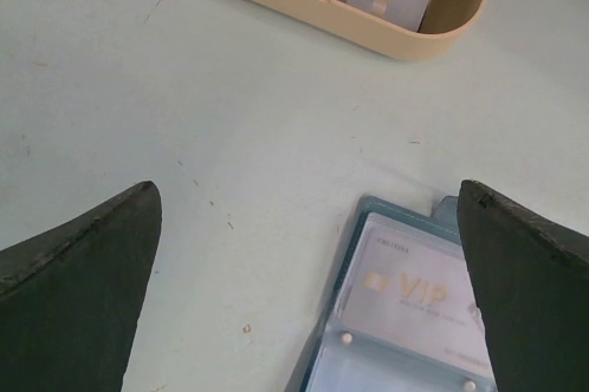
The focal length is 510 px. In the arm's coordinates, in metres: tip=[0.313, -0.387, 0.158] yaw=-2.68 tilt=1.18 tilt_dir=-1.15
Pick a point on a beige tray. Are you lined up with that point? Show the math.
Beige tray: pixel (455, 5)
Spot straight below the gripper: (288, 237)
Gap right in the image: about 0.102 m
Gap up in the image: about 0.139 m
Image right, in the arm's axes = (cos(yaw), sin(yaw)) = (cos(-2.68), sin(-2.68)) = (-0.895, -0.445)
Image up, in the arm's axes = (-sin(yaw), cos(yaw)) = (0.445, -0.895)
Move = gap right * image right + gap up * image up = 0.102 * (-0.895, -0.445) + 0.139 * (0.445, -0.895) = (-0.029, -0.170) m
Goal = tip + move = (0.313, -0.387) + (-0.029, -0.170) = (0.284, -0.557) m
Length of the move = sqrt((-0.029)^2 + (-0.170)^2) = 0.172 m
Lined up (within 0.02 m)? 0.172 >= 0.02, so no
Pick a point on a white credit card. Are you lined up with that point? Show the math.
White credit card: pixel (409, 306)
Spot straight below the gripper: (288, 237)
Gap right in the image: about 0.065 m
Gap up in the image: about -0.038 m
Image right, in the arm's axes = (cos(yaw), sin(yaw)) = (cos(-2.68), sin(-2.68)) = (-0.895, -0.445)
Image up, in the arm's axes = (-sin(yaw), cos(yaw)) = (0.445, -0.895)
Move = gap right * image right + gap up * image up = 0.065 * (-0.895, -0.445) + (-0.038) * (0.445, -0.895) = (-0.075, 0.005) m
Goal = tip + move = (0.313, -0.387) + (-0.075, 0.005) = (0.238, -0.382) m
Length of the move = sqrt((-0.075)^2 + 0.005^2) = 0.075 m
Lined up (within 0.02 m)? 0.075 >= 0.02, so no
